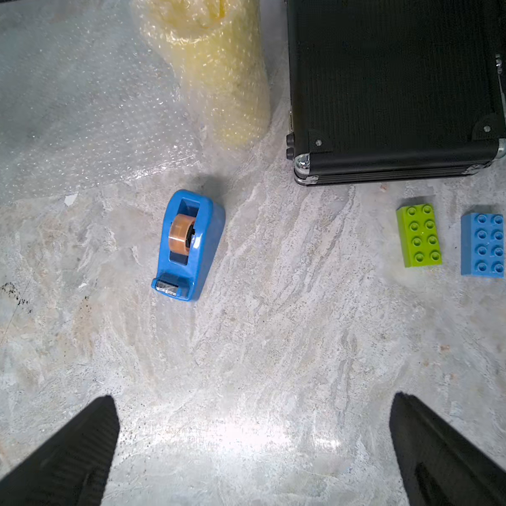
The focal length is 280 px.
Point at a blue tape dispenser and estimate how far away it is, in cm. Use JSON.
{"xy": [188, 244], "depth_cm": 32.0}
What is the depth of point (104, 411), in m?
0.092
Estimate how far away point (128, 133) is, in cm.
39.1
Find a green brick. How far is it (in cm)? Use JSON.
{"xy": [418, 235], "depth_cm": 31.8}
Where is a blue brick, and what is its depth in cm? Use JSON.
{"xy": [482, 244], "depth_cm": 30.7}
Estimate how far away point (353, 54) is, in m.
0.302
